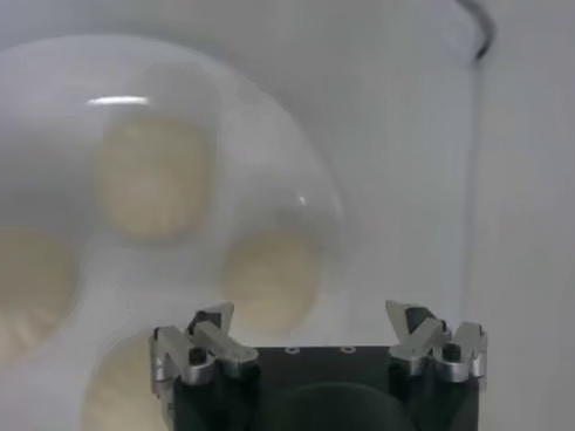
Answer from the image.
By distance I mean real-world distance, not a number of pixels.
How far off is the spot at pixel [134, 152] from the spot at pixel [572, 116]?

roughly 382 mm

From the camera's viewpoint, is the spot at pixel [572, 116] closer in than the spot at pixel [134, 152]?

no

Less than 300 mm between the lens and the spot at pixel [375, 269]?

no

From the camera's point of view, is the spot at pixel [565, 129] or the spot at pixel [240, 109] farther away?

the spot at pixel [565, 129]

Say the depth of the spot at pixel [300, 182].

roughly 316 mm

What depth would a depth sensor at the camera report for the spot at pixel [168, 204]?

roughly 276 mm

